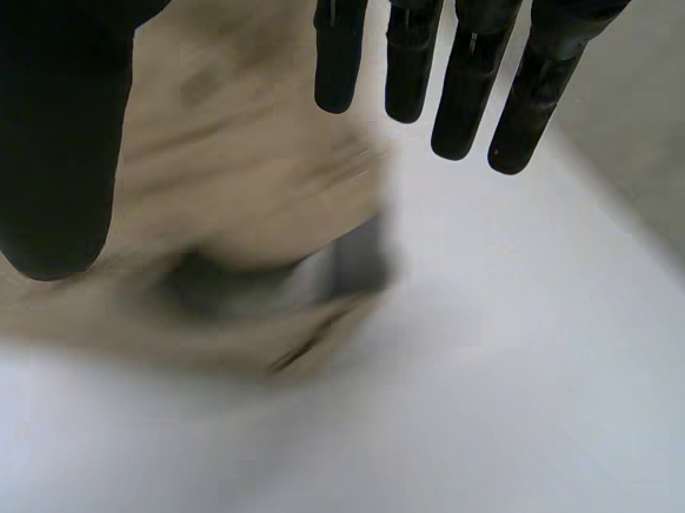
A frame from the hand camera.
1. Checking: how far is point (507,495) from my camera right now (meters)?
0.285 m
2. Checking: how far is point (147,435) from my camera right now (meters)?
0.220 m
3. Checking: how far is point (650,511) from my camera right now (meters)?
0.330 m
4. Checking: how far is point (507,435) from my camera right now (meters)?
0.315 m
